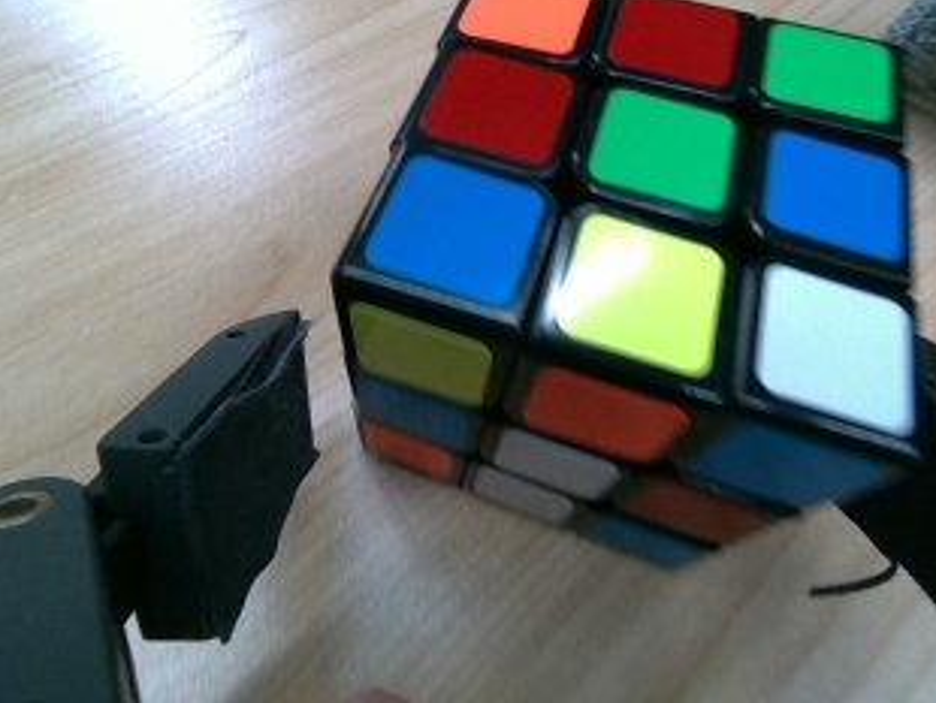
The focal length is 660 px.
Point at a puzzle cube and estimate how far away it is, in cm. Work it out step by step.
Pixel: (623, 273)
Endpoints: (363, 218), (913, 332)
Size in the image = √((913 - 363)² + (332 - 218)²) = 562 px
Real size ≈ 5.0 cm
Distance from the camera = focal length · real size / size in the image = 660 · 5.0 / 562 = 5.9 cm
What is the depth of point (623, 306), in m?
0.062
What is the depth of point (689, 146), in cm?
7.1
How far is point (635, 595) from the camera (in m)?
0.104
